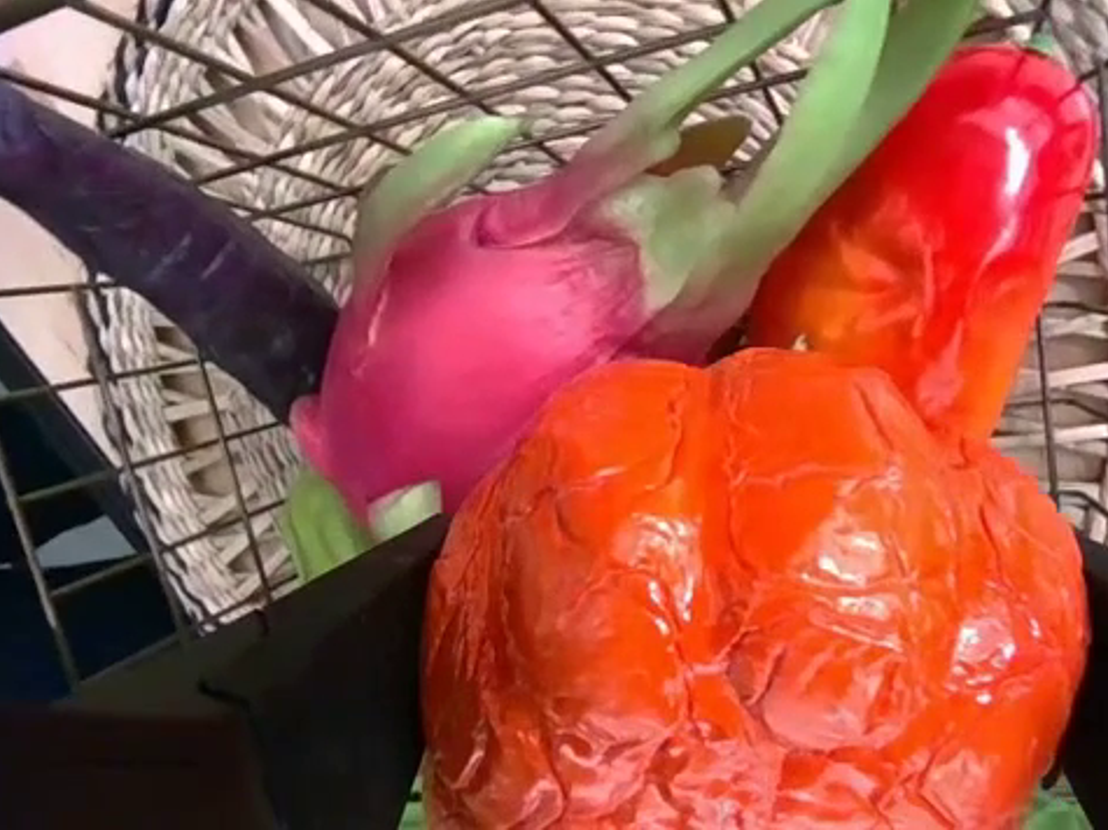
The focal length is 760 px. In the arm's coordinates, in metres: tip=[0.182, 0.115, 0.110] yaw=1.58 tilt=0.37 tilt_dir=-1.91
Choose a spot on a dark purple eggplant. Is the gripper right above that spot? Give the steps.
Dark purple eggplant: pixel (110, 213)
Going straight down, the gripper lands at: (733, 539)
Offset right in the picture ≈ -0.128 m
Offset up in the picture ≈ 0.047 m
Picture right, in the arm's axes = (cos(yaw), sin(yaw)) = (cos(1.58), sin(1.58)) = (-0.009, 1.000)
Picture up, in the arm's axes = (-sin(yaw), cos(yaw)) = (-1.000, -0.009)
Move = offset right × picture right + offset up × picture up = -0.128 × (-0.009, 1.000) + 0.047 × (-1.000, -0.009) = (-0.046, -0.128) m
Target = tip + move = (0.182, 0.115) + (-0.046, -0.128) = (0.136, -0.013) m
Distance to move = √((-0.046)² + (-0.128)²) = 0.136 m
Lined up (within 0.02 m)? 0.136 ≥ 0.02, so no
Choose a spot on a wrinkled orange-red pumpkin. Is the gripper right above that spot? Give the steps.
Wrinkled orange-red pumpkin: pixel (752, 600)
Going straight down, the gripper lands at: (733, 539)
Offset right in the picture ≈ 0.011 m
Offset up in the picture ≈ 0.011 m, after correcting for the viewing angle (in raw pixels, the point is below the landing spot)
Picture right, in the arm's axes = (cos(yaw), sin(yaw)) = (cos(1.58), sin(1.58)) = (-0.009, 1.000)
Picture up, in the arm's axes = (-sin(yaw), cos(yaw)) = (-1.000, -0.009)
Move = offset right × picture right + offset up × picture up = 0.011 × (-0.009, 1.000) + 0.011 × (-1.000, -0.009) = (-0.011, 0.011) m
Target = tip + move = (0.182, 0.115) + (-0.011, 0.011) = (0.171, 0.126) m
Distance to move = √((-0.011)² + 0.011²) = 0.016 m
Lined up (within 0.02 m)? 0.016 < 0.02, so yes
